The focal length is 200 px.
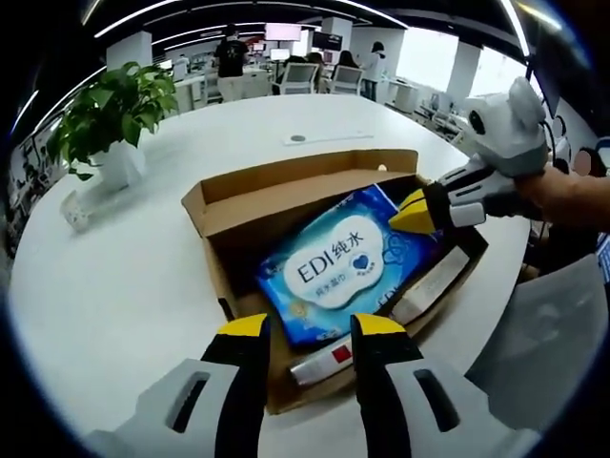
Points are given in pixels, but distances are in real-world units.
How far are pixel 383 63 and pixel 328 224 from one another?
3935 mm

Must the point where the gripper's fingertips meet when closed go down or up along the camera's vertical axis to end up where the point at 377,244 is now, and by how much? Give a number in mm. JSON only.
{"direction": "up", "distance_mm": 33}

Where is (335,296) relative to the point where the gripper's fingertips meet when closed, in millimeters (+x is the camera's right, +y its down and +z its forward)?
(24, 13, 53)

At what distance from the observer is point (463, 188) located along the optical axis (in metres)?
0.138

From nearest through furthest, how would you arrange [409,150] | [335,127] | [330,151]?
[409,150], [330,151], [335,127]

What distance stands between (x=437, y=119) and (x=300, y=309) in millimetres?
4249

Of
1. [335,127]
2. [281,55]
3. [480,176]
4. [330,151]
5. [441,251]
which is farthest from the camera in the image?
[281,55]

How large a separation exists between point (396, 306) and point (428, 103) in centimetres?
513.5

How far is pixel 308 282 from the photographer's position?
18.3 cm

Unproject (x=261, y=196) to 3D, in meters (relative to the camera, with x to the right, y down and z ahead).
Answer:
(-0.070, -0.043, 0.270)

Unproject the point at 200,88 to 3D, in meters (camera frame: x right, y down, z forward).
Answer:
(-1.628, -2.022, 2.080)

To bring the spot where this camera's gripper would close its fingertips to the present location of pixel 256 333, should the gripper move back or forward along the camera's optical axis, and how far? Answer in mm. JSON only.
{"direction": "back", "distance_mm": 42}

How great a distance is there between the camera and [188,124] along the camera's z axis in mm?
588

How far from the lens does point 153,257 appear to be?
232 mm

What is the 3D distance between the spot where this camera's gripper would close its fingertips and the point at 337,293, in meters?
0.060

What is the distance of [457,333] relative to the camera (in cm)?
19.4

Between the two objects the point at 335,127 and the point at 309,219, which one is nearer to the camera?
the point at 309,219

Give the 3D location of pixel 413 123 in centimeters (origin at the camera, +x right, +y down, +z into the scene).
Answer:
(47.5, -48.9, 77.6)

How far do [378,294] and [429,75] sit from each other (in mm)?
5631

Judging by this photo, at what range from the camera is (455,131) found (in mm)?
2671

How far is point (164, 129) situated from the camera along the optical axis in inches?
22.70

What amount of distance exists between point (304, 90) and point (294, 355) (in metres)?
2.893

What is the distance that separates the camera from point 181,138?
497 millimetres

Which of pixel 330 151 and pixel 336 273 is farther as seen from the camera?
pixel 330 151

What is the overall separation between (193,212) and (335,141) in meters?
0.437

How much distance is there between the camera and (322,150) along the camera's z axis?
464 mm
